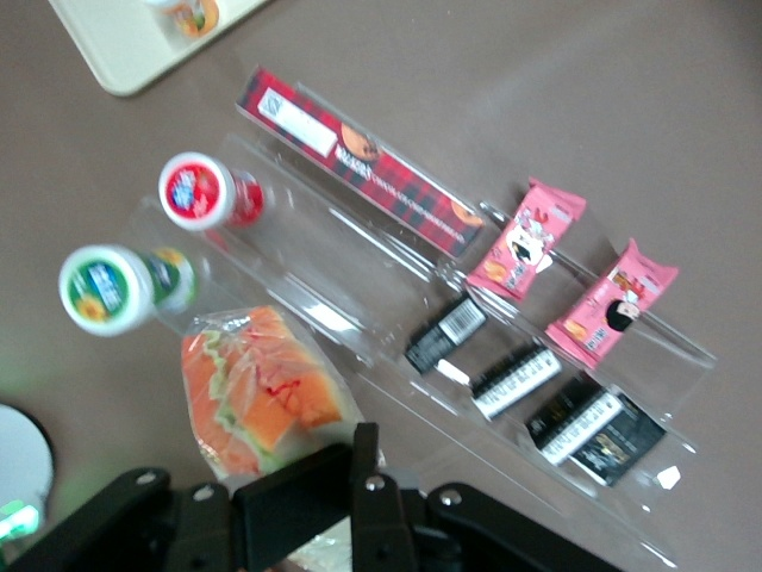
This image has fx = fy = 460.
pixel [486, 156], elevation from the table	0.0 centimeters
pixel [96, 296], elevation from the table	23.0 centimeters
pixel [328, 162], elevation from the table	11.0 centimeters
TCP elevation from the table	35.7 centimeters
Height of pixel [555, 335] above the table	5.6 centimeters
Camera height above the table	50.6 centimeters
